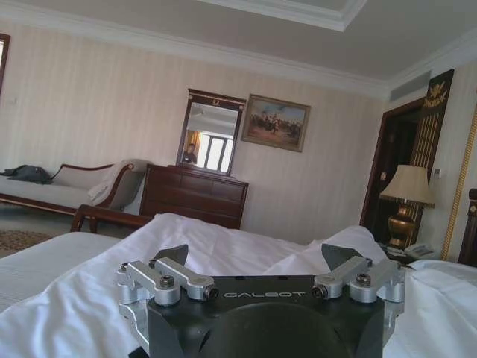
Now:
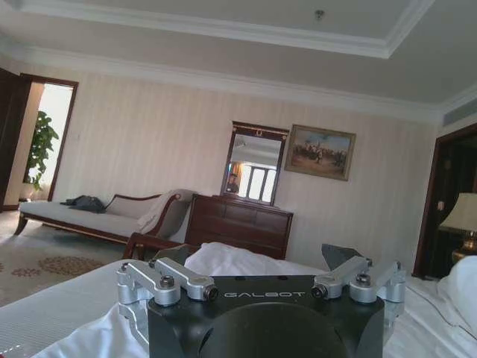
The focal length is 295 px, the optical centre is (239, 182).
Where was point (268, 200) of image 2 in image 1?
[225, 170]
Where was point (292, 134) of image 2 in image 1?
[249, 104]
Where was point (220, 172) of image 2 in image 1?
[175, 141]
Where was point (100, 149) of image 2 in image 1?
[43, 114]
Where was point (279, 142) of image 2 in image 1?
[236, 112]
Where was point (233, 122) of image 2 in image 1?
[189, 90]
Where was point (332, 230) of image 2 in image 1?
[285, 199]
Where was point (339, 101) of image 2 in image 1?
[296, 72]
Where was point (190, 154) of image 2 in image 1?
[144, 122]
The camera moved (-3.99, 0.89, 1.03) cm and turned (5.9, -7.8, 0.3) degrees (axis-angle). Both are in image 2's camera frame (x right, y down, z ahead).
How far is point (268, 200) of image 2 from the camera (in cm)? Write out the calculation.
In image 1: (225, 170)
Lens distortion: small
Corrected for the turn = (225, 170) rotated by (-5.9, 7.8, -0.3) degrees = (265, 200)
Parallax in x = 265 - 268 = -3 px, too small to triangulate
Estimated depth ≈ 372.2 cm
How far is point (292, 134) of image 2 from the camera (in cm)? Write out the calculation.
In image 1: (249, 104)
Lens distortion: small
Corrected for the turn = (249, 104) rotated by (-5.9, 7.8, -0.3) degrees = (289, 135)
Parallax in x = 289 - 292 = -3 px, too small to triangulate
Estimated depth ≈ 377.3 cm
